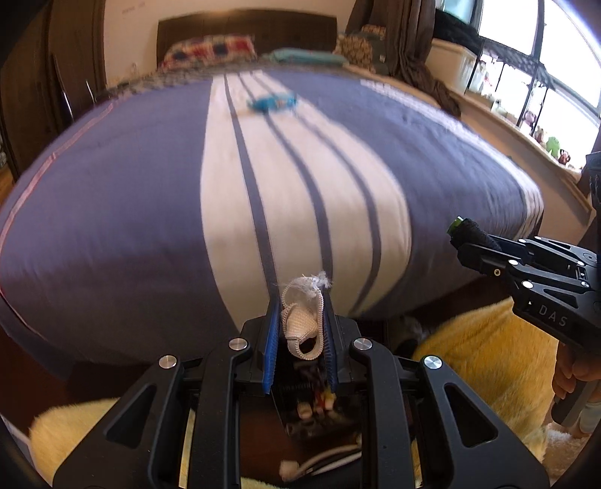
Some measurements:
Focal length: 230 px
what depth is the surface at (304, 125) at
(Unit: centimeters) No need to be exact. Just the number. 31
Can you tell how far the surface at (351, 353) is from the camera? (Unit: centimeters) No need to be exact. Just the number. 7
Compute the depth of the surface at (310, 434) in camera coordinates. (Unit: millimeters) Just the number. 404
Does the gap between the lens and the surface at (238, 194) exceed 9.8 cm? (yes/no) yes
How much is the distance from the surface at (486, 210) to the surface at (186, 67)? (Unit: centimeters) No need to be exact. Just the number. 166
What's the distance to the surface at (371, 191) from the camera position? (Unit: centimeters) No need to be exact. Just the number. 22
